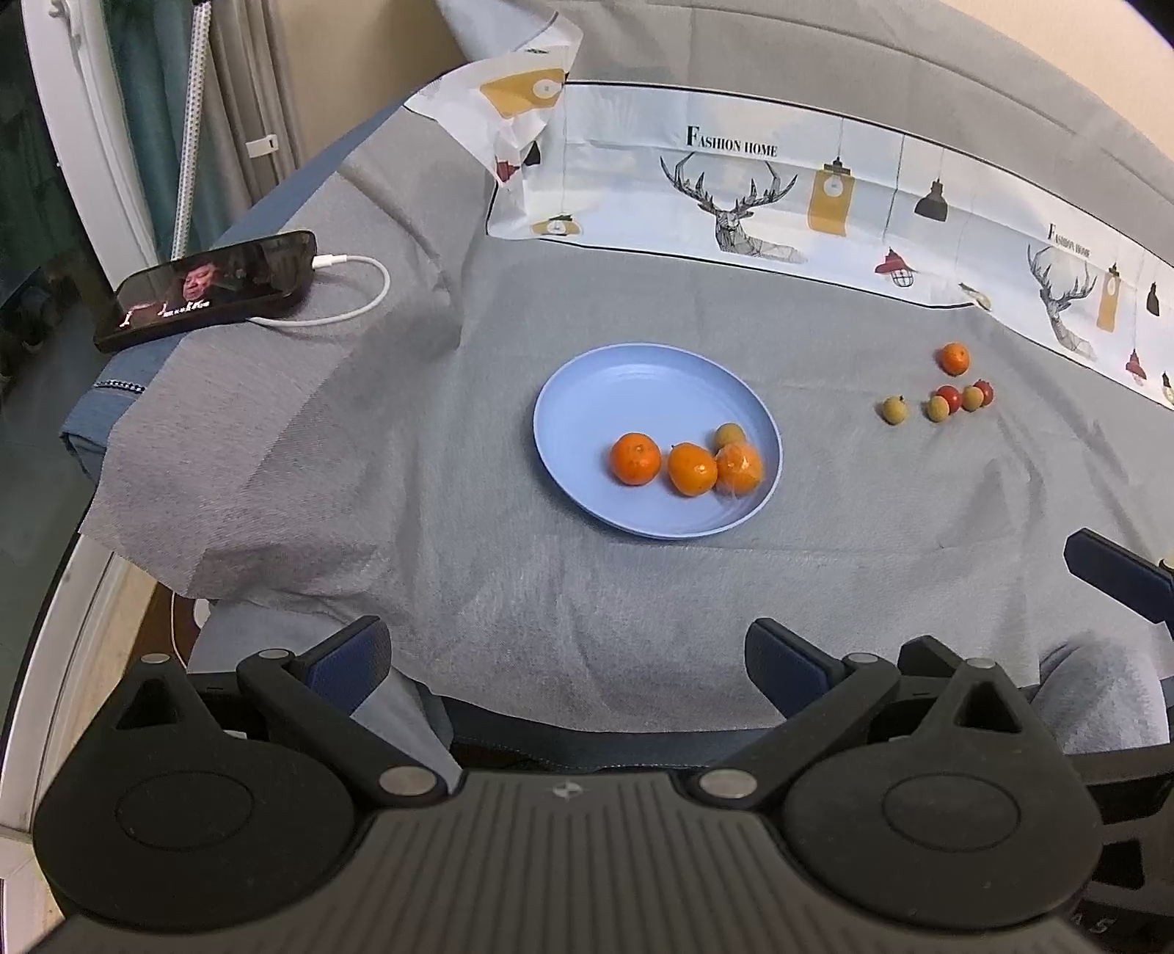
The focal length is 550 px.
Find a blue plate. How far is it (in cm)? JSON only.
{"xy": [662, 392], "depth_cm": 45.8}
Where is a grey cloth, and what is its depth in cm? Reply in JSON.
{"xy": [352, 468], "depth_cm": 30.6}
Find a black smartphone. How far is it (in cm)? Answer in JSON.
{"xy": [263, 276], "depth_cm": 27.9}
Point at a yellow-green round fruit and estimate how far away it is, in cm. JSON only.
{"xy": [894, 409], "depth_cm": 45.9}
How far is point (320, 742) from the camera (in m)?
0.066
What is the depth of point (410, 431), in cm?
39.9
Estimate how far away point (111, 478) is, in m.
0.208
